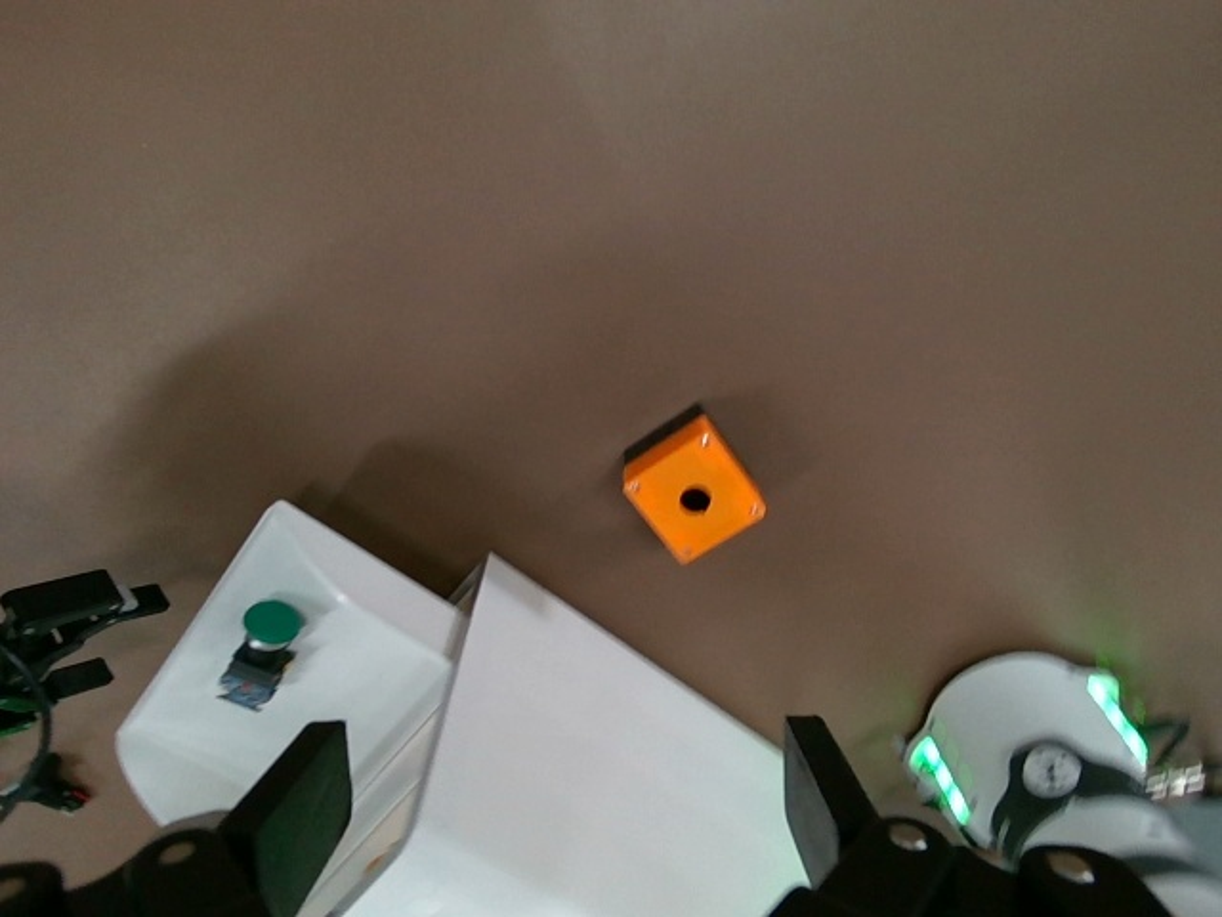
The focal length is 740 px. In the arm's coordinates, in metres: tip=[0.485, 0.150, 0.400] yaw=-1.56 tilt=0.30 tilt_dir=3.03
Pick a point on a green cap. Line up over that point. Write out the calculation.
Green cap: pixel (273, 621)
Spot straight below the gripper: (614, 317)
Gap right in the image ≈ -0.239 m
Gap up in the image ≈ -0.186 m
Image right, in the arm's axes = (cos(yaw), sin(yaw)) = (cos(-1.56), sin(-1.56)) = (0.011, -1.000)
Image up, in the arm's axes = (-sin(yaw), cos(yaw)) = (1.000, 0.011)
Move = gap right * image right + gap up * image up = -0.239 * (0.011, -1.000) + (-0.186) * (1.000, 0.011) = (-0.189, 0.237) m
Goal = tip + move = (0.485, 0.150) + (-0.189, 0.237) = (0.296, 0.387) m
Length of the move = sqrt((-0.189)^2 + 0.237^2) = 0.303 m
Lined up before moving (within 0.02 m)? 0.303 >= 0.02, so no
